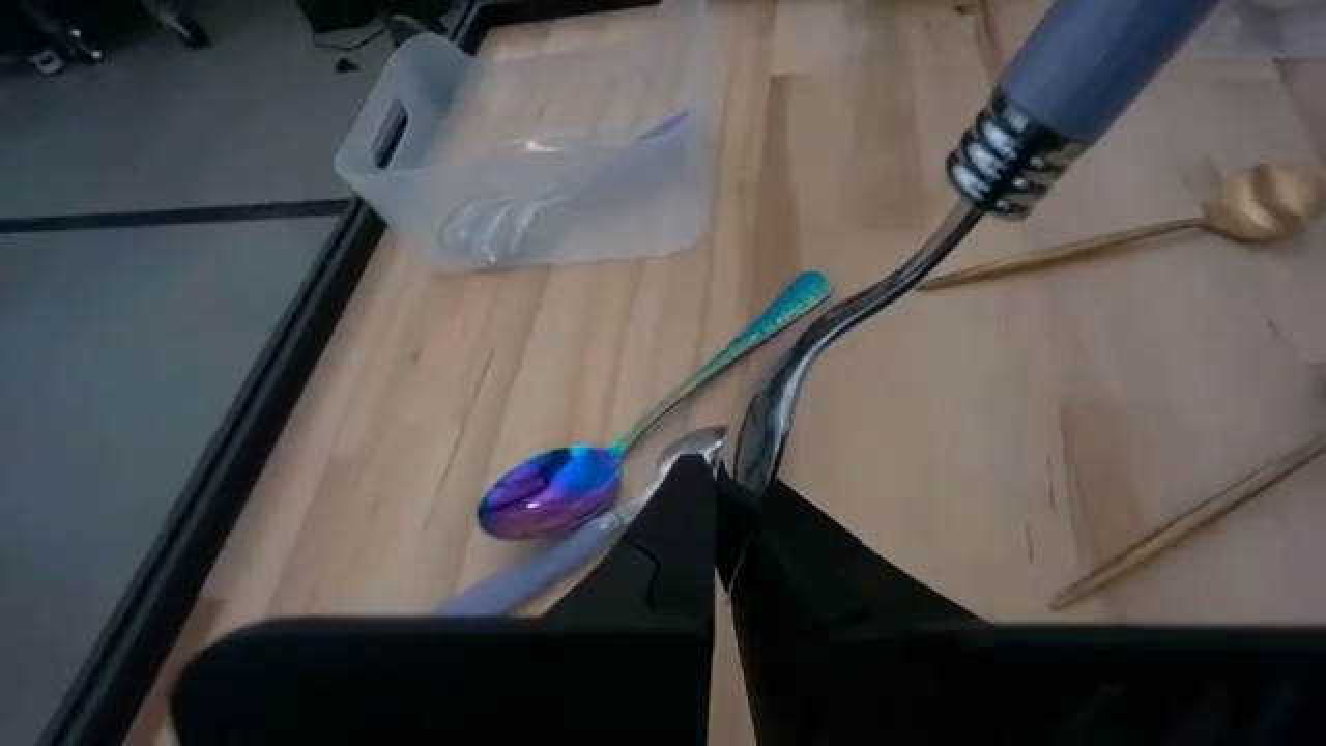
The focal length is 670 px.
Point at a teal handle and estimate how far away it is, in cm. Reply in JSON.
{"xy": [809, 289], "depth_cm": 34.3}
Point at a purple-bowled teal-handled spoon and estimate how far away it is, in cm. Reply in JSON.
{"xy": [560, 488], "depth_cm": 28.7}
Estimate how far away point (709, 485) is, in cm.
9.2
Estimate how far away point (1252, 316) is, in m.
0.288
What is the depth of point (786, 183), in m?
0.393
